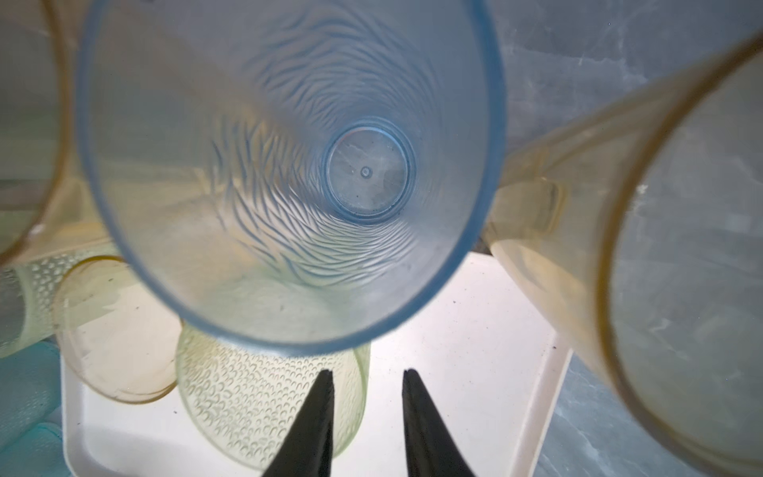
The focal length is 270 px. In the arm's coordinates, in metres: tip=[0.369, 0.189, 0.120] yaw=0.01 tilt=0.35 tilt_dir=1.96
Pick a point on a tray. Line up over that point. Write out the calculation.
Tray: pixel (488, 355)
Going straight down, the gripper lands at: (371, 376)
Offset right in the image ≈ 0.074 m
Offset up in the image ≈ -0.047 m, ignoring height (the point only appears above the landing spot because of the viewpoint)
Image right, in the arm's axes = (cos(yaw), sin(yaw)) = (cos(0.01), sin(0.01)) = (1.000, 0.010)
Image up, in the arm's axes = (-sin(yaw), cos(yaw)) = (-0.010, 1.000)
Move = offset right × image right + offset up × image up = 0.074 × (1.000, 0.010) + (-0.047) × (-0.010, 1.000) = (0.074, -0.046) m
New position = tip + move = (0.369, 0.189) + (0.074, -0.046) = (0.443, 0.143) m
Distance to move = √(0.074² + (-0.046)²) = 0.087 m
Already lined up (within 0.02 m)? 0.087 ≥ 0.02, so no
